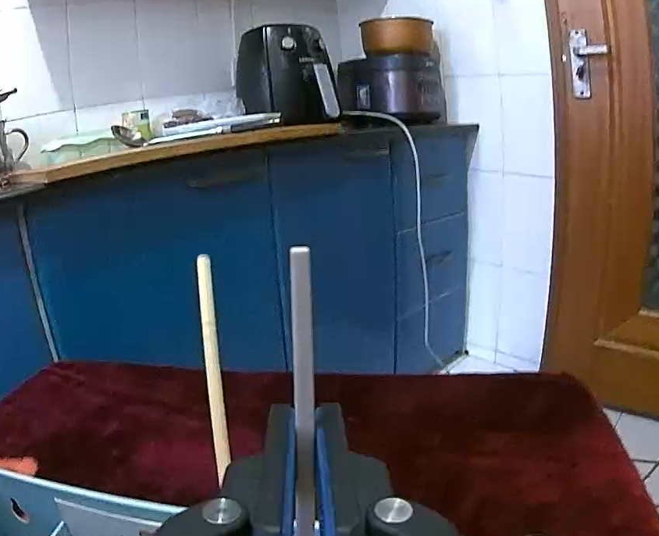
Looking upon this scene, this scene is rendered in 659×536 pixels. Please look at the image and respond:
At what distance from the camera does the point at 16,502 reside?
0.169 m

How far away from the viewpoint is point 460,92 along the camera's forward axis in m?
1.398

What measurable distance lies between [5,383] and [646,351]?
146.5cm

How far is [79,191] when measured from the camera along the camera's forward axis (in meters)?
0.652

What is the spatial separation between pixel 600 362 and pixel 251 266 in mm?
1005

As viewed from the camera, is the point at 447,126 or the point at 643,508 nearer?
the point at 643,508

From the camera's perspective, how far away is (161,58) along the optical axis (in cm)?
118.8

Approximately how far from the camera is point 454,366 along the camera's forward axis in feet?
5.112

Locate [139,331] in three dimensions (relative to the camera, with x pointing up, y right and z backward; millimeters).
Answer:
(-107, -323, -767)

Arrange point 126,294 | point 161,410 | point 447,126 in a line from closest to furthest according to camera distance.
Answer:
point 161,410 → point 126,294 → point 447,126

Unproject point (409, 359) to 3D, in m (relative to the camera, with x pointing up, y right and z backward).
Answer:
(-0.266, 0.238, -1.385)

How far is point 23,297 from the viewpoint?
0.611 metres

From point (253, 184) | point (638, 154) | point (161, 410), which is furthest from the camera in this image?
point (638, 154)

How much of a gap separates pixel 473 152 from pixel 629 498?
1315mm

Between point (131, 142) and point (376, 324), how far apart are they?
750 mm

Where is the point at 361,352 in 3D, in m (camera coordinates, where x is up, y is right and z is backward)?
(-0.217, 0.084, -1.216)

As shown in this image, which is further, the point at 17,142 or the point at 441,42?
the point at 441,42

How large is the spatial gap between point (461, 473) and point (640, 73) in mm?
1127

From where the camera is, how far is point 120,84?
1125 millimetres

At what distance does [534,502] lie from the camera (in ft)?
0.846

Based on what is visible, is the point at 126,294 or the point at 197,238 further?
the point at 197,238

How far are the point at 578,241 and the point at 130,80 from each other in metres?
1.275

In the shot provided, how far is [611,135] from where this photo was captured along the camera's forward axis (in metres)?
1.033
